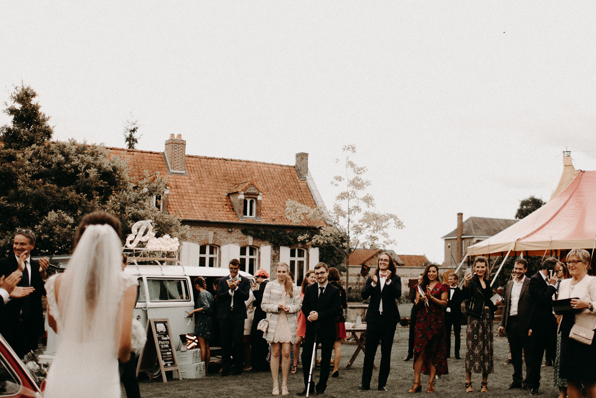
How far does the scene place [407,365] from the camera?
42.1ft

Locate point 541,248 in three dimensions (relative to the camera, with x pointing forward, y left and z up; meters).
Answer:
(16.72, -6.78, -1.37)

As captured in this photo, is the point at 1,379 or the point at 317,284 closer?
the point at 1,379

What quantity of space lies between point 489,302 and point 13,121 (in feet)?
56.9

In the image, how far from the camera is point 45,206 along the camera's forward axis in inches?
734

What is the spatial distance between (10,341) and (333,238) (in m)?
24.8

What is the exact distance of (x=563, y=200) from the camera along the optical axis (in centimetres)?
1891

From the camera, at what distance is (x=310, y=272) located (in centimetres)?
1130

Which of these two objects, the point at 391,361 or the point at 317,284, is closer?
the point at 317,284

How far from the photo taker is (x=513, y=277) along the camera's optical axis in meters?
10.4

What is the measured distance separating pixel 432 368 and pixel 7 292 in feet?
22.3

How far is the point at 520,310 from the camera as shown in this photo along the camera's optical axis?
31.8 feet

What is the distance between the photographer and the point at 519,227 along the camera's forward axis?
1873 centimetres

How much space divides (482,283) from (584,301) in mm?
3136

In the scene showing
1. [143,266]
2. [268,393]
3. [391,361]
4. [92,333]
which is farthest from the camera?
[391,361]

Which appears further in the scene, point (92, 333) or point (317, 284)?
point (317, 284)

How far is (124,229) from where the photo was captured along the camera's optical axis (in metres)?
20.9

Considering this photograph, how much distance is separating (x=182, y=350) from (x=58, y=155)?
11109mm

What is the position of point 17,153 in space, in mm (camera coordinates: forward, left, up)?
(18936, 9051, 1458)

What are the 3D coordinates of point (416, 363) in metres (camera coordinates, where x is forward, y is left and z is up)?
(9.45, -1.88, -2.62)

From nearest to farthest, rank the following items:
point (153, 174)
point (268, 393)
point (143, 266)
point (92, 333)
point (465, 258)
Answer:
point (92, 333), point (268, 393), point (143, 266), point (465, 258), point (153, 174)

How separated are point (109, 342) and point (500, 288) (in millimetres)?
14350

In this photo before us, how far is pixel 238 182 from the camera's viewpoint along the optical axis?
3459cm
